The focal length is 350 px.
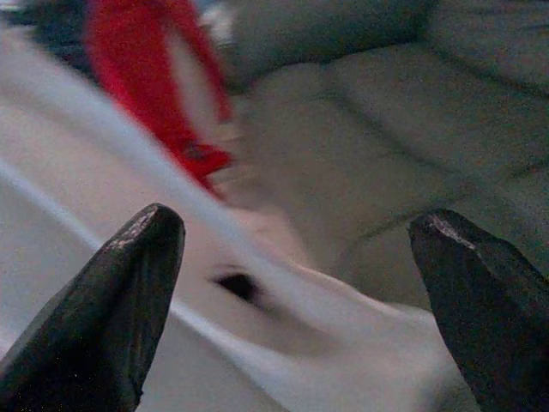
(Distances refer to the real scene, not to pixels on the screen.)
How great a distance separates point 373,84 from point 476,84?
0.220 meters

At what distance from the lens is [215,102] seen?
905mm

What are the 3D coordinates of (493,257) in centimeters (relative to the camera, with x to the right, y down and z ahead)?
(4.6, 1.2, 7.1)

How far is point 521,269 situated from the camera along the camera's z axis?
68 millimetres

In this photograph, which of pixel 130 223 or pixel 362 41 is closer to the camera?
pixel 130 223

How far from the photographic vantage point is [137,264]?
0.071 m

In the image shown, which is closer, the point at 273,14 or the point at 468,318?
the point at 468,318

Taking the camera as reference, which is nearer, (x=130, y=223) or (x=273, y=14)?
(x=130, y=223)

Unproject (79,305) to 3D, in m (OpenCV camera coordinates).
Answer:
(-0.034, 0.019, 0.061)

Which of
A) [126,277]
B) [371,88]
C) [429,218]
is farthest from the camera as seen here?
[371,88]

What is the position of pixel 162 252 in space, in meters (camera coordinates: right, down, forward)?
(-0.027, 0.013, 0.083)

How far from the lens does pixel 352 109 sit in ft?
2.397

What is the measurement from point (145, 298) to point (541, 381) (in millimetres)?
77

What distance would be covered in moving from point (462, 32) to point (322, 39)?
0.302m

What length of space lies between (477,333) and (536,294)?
1.6cm

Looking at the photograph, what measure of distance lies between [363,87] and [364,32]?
7.15 inches

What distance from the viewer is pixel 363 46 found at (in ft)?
2.767

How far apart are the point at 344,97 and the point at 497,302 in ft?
2.406

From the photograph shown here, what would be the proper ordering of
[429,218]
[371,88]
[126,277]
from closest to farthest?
[126,277]
[429,218]
[371,88]

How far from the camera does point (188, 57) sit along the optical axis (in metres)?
0.800

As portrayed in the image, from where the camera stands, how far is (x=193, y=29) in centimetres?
81.8

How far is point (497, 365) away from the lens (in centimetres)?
6.9

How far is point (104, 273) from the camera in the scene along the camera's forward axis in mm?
66
